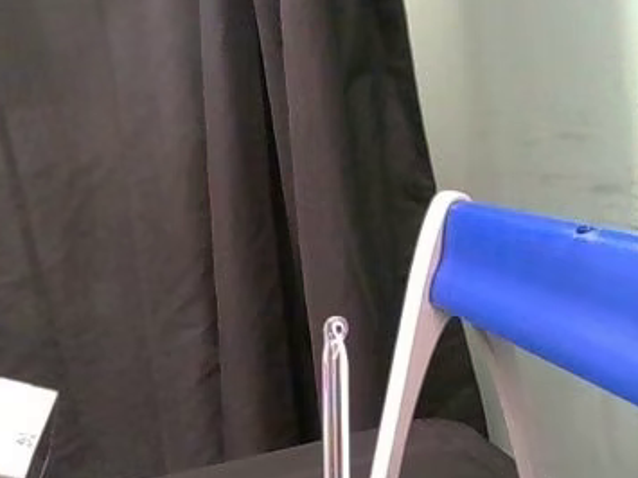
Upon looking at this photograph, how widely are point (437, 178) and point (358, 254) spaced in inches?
19.31

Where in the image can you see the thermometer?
(335,432)

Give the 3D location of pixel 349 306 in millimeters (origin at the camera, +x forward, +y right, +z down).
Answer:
(866, 37, 83)

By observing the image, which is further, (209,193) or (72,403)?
(72,403)

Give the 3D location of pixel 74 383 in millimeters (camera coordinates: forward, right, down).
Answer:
(1169, -415, 245)

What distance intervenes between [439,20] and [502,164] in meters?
0.292

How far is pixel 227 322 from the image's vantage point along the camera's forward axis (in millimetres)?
1016

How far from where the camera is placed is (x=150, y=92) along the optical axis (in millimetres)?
1079

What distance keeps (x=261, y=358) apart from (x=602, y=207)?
50.0 cm

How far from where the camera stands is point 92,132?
1113mm

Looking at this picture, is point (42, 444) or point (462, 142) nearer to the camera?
point (42, 444)

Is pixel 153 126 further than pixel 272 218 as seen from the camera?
Yes

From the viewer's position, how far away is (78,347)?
116.1 centimetres

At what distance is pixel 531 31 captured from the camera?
3.264 ft

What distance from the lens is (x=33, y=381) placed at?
1.168 m

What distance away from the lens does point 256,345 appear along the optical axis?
101.1 cm

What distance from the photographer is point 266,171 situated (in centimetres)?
99.9

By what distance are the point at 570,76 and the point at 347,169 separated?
314 millimetres
